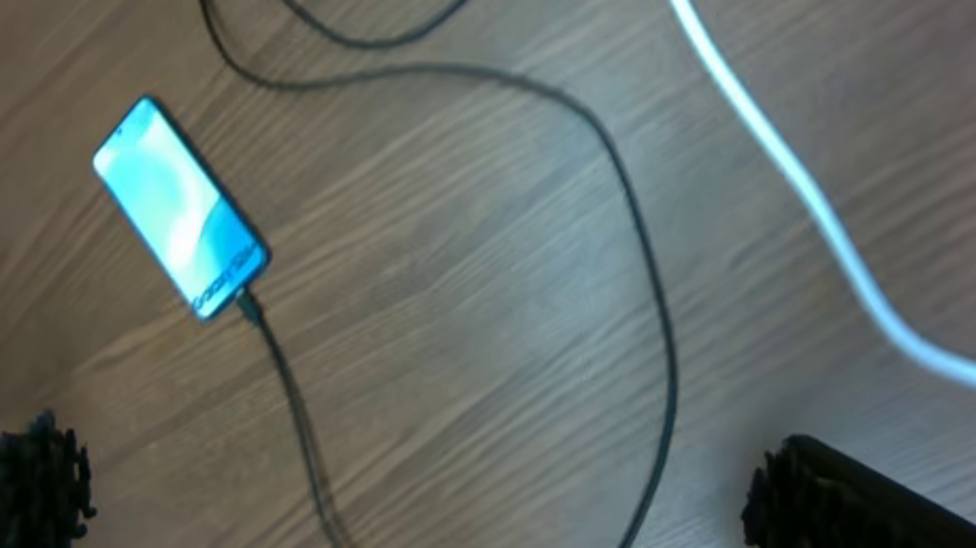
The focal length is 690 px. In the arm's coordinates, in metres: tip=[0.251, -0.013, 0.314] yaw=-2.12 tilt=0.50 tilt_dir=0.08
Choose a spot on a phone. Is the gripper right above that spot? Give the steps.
Phone: pixel (184, 216)
Spot straight below the gripper: (611, 261)
Offset right in the image ≈ -0.297 m
Offset up in the image ≈ 0.021 m
Image right, in the arm's axes = (cos(yaw), sin(yaw)) = (cos(-2.12), sin(-2.12)) = (-0.522, -0.853)
Image up, in the arm's axes = (-sin(yaw), cos(yaw)) = (0.853, -0.522)
Move = offset right · image right + offset up · image up = -0.297 · (-0.522, -0.853) + 0.021 · (0.853, -0.522) = (0.173, 0.242) m
Goal = tip + move = (0.251, -0.013) + (0.173, 0.242) = (0.424, 0.229) m
Distance to move = √(0.173² + 0.242²) = 0.297 m
Lined up (within 0.02 m)? 0.297 ≥ 0.02, so no
